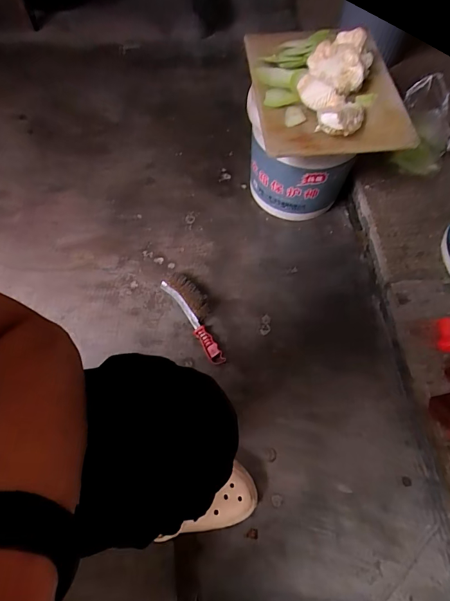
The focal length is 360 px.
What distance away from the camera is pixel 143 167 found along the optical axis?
3.252 feet

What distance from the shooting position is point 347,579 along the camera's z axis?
584 mm

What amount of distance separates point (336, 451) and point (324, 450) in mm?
23

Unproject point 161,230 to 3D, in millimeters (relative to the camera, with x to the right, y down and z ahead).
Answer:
(-159, -175, 892)

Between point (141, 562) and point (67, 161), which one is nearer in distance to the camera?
point (141, 562)

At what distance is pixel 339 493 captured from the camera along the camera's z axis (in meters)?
0.638

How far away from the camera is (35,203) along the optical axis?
923 millimetres

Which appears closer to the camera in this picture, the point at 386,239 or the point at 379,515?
the point at 379,515

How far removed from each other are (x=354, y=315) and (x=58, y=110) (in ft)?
3.867

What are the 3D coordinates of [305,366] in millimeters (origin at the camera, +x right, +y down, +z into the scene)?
(166, 136, 741)

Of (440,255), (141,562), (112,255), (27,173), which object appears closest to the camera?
(141,562)

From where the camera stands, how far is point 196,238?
2.857 feet

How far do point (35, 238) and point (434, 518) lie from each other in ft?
3.321

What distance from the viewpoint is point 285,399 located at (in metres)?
0.712

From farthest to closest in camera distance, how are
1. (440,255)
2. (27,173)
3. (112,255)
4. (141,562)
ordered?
(27,173) > (112,255) > (440,255) > (141,562)

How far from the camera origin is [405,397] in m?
0.702

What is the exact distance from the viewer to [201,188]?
37.83 inches

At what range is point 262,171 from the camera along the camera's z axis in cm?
81.8

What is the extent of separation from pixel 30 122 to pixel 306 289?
0.913 metres

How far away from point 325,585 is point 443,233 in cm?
72.1

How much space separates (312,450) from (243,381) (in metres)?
0.180

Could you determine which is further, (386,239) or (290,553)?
(386,239)

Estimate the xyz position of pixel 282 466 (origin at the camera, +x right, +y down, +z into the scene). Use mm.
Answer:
(105, 303, 652)
